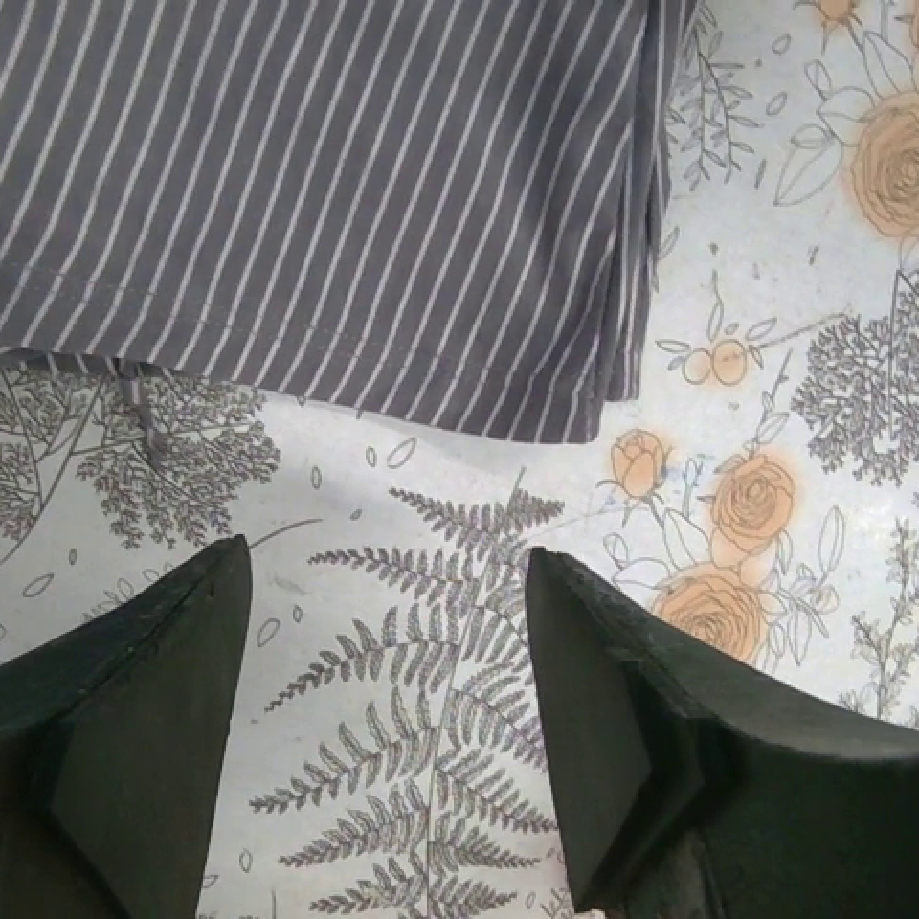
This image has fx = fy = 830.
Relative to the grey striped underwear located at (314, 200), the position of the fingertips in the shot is lower.
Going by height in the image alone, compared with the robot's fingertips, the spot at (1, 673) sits lower.
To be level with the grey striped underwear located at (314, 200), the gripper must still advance 10.2 cm.
